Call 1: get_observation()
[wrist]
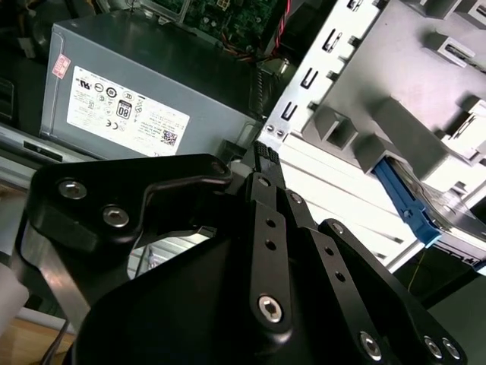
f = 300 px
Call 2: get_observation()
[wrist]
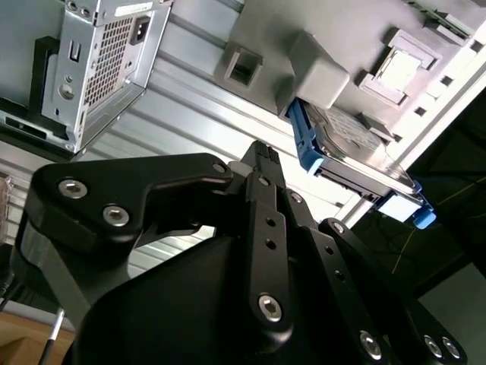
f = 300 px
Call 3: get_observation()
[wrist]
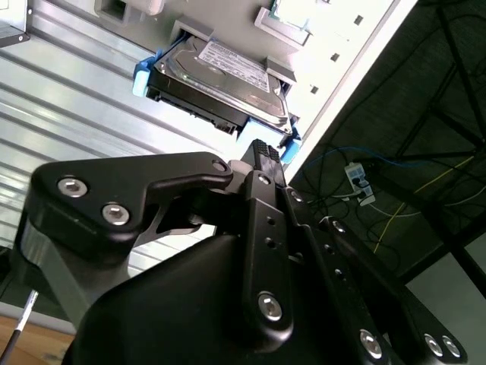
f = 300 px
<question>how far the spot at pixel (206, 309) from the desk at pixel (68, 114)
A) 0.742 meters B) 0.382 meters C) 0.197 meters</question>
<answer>B)</answer>
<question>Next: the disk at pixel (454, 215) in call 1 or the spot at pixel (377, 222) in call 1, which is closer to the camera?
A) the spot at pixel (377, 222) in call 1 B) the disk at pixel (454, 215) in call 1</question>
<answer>B)</answer>
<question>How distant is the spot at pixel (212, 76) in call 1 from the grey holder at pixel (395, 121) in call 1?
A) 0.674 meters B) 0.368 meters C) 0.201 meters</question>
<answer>C)</answer>
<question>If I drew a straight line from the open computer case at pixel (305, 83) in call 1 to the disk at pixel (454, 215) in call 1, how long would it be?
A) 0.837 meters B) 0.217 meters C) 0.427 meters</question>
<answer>B)</answer>
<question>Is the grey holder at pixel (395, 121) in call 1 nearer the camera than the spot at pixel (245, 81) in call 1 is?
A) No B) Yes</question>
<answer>A)</answer>
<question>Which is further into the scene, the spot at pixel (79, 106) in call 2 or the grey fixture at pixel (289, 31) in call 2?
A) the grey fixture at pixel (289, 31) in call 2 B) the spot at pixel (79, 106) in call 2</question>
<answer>A)</answer>
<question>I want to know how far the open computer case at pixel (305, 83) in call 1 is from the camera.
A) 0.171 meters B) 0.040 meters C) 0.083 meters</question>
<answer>A)</answer>
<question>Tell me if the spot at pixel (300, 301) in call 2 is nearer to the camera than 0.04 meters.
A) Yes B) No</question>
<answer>B)</answer>
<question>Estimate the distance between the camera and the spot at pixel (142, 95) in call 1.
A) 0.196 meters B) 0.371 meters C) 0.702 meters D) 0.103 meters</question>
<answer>A)</answer>
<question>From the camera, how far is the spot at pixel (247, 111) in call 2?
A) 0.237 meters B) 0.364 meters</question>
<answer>B)</answer>
